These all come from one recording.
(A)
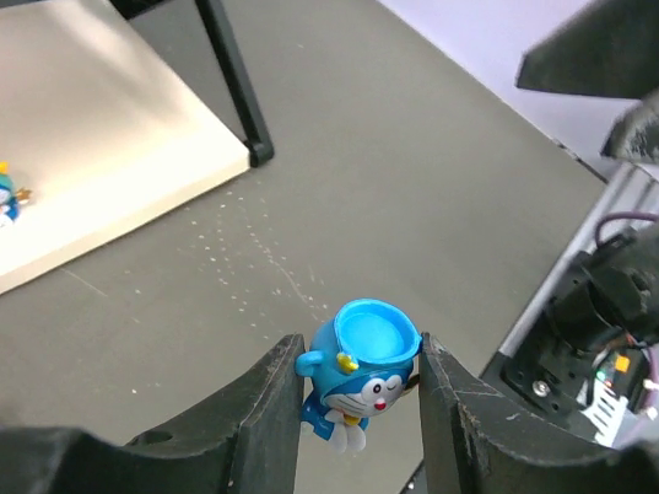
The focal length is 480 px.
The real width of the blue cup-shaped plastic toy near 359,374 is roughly 2.7 centimeters.
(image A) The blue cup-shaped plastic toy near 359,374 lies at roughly 12.1 centimeters from the camera.
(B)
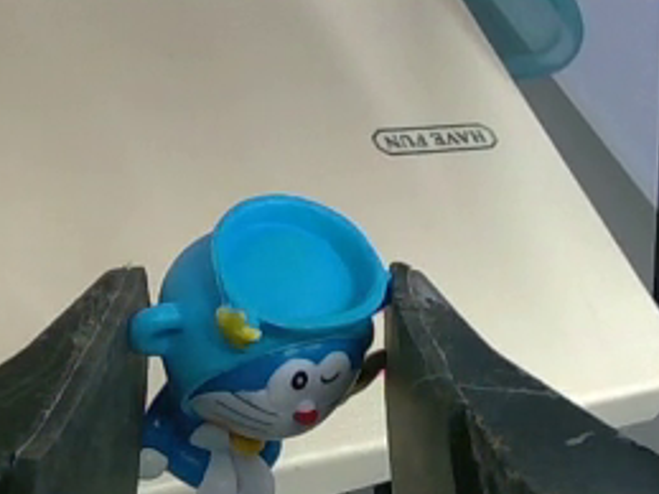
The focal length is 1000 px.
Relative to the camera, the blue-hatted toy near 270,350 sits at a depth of 12.0 centimeters.
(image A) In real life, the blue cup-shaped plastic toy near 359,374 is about 4.4 centimeters long.
